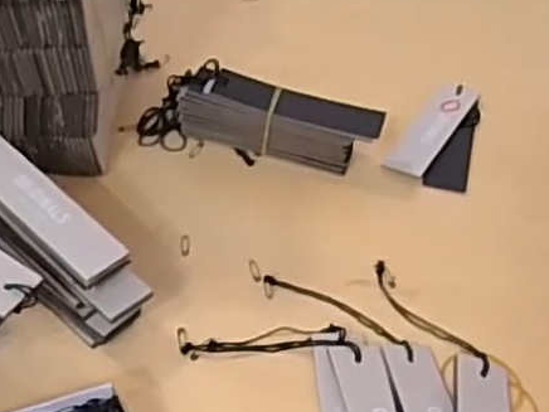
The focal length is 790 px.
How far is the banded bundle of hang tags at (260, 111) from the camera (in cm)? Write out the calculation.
Endpoints: (160, 99), (381, 135)
True size ≈ 16.4 cm
Apparent size = √((381 - 160)² + (135 - 99)²) = 224 px
Depth = focal length · true size / apparent size = 790 · 16.4 / 224 = 57.8 cm
